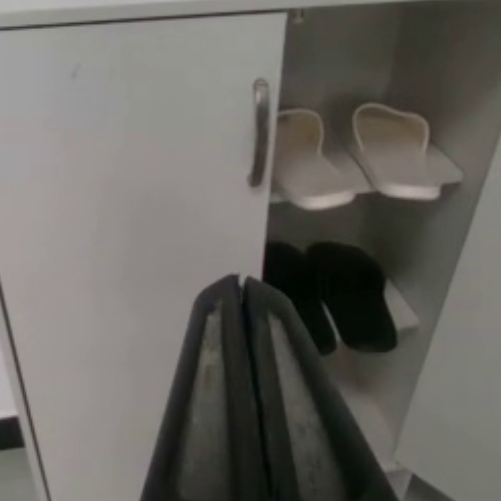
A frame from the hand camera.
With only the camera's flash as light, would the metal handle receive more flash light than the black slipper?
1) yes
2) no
1) yes
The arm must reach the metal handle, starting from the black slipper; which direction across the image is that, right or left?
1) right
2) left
2) left
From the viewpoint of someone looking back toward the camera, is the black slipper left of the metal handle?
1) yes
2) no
1) yes
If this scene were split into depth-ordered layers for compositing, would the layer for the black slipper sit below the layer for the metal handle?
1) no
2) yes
2) yes
